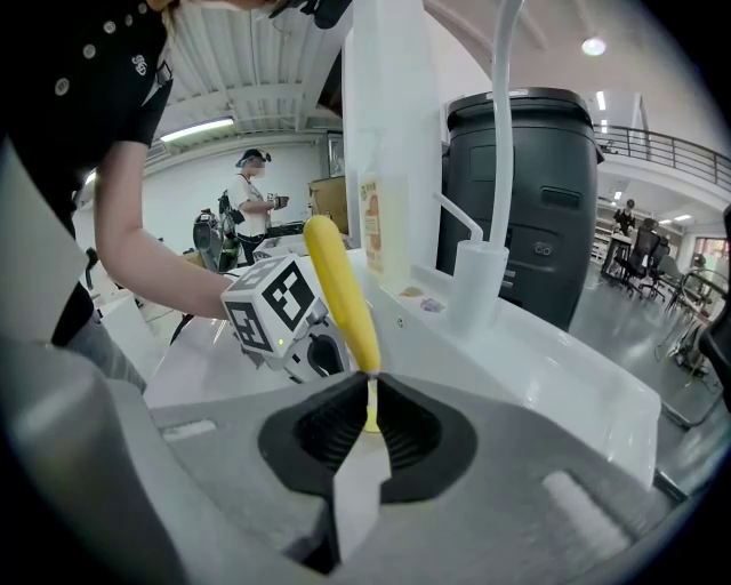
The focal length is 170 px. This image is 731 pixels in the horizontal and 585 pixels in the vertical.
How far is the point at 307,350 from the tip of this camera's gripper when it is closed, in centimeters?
11.8

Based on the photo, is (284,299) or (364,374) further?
(284,299)

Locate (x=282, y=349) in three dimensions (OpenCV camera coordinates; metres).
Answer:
(-0.078, 0.056, 0.143)

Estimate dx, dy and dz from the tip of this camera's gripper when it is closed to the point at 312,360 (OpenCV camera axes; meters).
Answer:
(-0.064, 0.039, 0.096)

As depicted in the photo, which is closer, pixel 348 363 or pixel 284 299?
pixel 284 299

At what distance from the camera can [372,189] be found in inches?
11.43

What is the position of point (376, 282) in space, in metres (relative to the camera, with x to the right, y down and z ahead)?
(0.016, -0.011, 0.369)

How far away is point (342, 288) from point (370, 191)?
276 mm

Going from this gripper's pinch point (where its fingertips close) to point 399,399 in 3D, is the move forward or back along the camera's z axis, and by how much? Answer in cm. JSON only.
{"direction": "back", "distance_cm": 2.8}

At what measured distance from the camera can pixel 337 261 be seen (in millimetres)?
91

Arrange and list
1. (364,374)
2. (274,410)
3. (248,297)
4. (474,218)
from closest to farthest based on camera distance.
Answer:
(274,410) → (364,374) → (248,297) → (474,218)

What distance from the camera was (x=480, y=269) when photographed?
15.4 centimetres

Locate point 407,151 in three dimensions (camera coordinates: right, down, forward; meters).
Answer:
(0.123, -0.437, 0.463)

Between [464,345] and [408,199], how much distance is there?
10.59 inches

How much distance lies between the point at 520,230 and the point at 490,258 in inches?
18.77

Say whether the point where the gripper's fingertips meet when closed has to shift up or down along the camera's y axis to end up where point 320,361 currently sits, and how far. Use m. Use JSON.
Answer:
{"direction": "down", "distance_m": 0.049}

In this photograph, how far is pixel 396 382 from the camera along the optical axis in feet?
0.297

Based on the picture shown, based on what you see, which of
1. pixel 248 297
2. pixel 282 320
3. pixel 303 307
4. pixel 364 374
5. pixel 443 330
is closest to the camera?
pixel 364 374

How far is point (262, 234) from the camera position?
148.3cm

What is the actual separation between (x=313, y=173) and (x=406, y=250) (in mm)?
3663

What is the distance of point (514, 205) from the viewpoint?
41.1 centimetres

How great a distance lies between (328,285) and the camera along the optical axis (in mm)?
93

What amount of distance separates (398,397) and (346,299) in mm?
59

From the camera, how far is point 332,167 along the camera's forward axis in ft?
6.341

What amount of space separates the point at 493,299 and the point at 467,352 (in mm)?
66

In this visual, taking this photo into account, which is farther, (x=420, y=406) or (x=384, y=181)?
(x=384, y=181)

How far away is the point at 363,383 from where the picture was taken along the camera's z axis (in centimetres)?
9.4
